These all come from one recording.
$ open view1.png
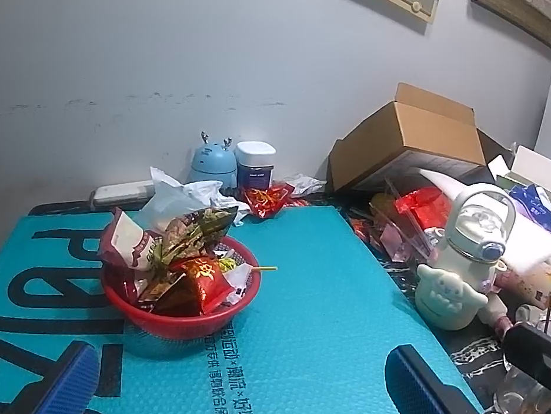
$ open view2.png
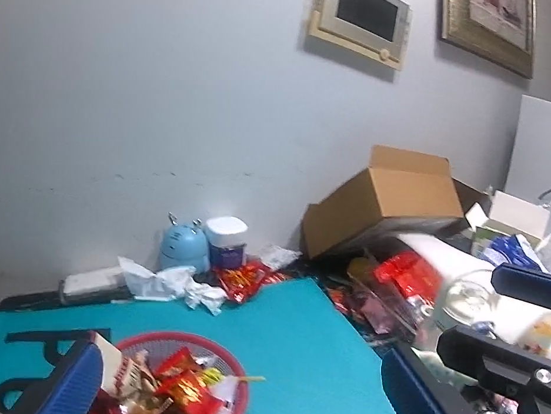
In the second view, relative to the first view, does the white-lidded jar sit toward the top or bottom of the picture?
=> bottom
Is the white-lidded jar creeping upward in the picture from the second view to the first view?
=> yes
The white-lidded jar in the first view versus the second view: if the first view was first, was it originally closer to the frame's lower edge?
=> no
